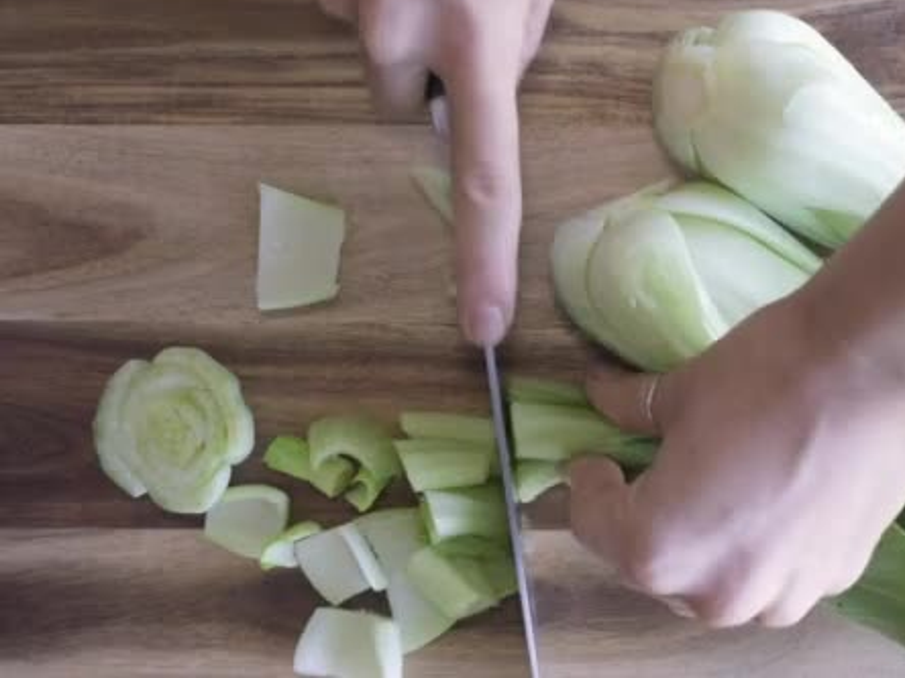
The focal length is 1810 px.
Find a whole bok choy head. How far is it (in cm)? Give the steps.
Pixel: (781, 123)
Edge pixels: (665, 49), (893, 190)
Span in pixels = √((893 − 665)² + (190 − 49)²) = 268 px
Actual span ≈ 8.0 cm
Depth = focal length × actual span ÷ span in pixels = 1810 × 8.0 ÷ 268 = 54.0 cm
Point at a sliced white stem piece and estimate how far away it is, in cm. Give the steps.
Pixel: (296, 249)
Edge pixels: (294, 194), (298, 306)
Span in pixels = √((298 − 294)² + (306 − 194)²) = 112 px
Actual span ≈ 3.5 cm
Depth = focal length × actual span ÷ span in pixels = 1810 × 3.5 ÷ 112 = 56.6 cm
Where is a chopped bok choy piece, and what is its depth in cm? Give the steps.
Pixel: (174, 428)
Edge pixels: (168, 349), (180, 512)
Span in pixels = √((180 − 168)² + (512 − 349)²) = 163 px
Actual span ≈ 5.1 cm
Depth = focal length × actual span ÷ span in pixels = 1810 × 5.1 ÷ 163 = 56.6 cm
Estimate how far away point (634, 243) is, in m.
0.53
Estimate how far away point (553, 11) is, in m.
0.58
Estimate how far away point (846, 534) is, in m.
0.44
